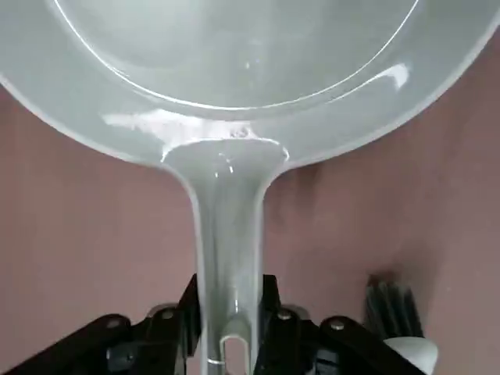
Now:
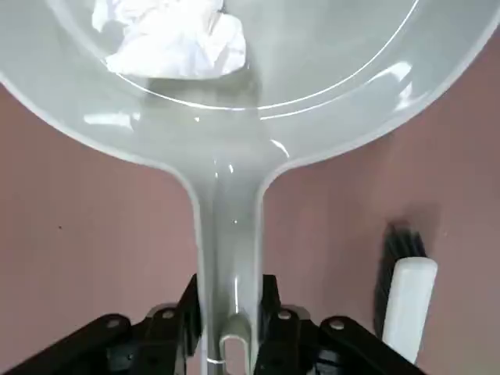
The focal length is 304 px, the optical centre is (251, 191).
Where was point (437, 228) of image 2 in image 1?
[434, 282]
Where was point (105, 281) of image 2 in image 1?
[20, 346]
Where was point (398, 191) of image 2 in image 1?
[381, 237]
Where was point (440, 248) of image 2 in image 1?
[439, 305]
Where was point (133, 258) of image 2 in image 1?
[50, 320]
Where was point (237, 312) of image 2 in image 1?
moved
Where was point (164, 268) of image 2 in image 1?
hidden
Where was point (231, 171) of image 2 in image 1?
moved
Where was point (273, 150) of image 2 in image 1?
moved
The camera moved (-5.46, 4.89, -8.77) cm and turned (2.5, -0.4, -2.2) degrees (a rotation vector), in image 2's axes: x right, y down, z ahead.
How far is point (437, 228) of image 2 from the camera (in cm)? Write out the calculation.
Same point in image 1: (434, 282)
Lens distortion: small
Corrected for the turn = (434, 282) rotated by (-2.5, 0.4, 2.2) degrees = (436, 304)
Shift in y = 304 - 228 = 76 px
Pixels from centre = 304 - 191 = 113 px
Depth = (focal length · move down - pixels from centre · move ahead) / shift = (304 · 4.89 - 113 · (-8.77)) / 76 = (1486.56 - (-991.01)) / 76 = 2477.57 / 76 = 32.6 cm
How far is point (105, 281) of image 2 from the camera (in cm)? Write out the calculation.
Same point in image 1: (20, 346)
Lens distortion: small
Corrected for the turn = (20, 346) rotated by (-2.5, 0.4, 2.2) degrees = (12, 353)
Shift in x = 12 - 105 = -93 px
Pixels from centre = 12 - 251 = -239 px
Depth = (focal length · move right - pixels from centre · move ahead) / shift = (304 · (-5.46) - (-239) · (-8.77)) / (-93) = (-1659.84 - 2096.03) / (-93) = -3755.87 / (-93) = 40.4 cm
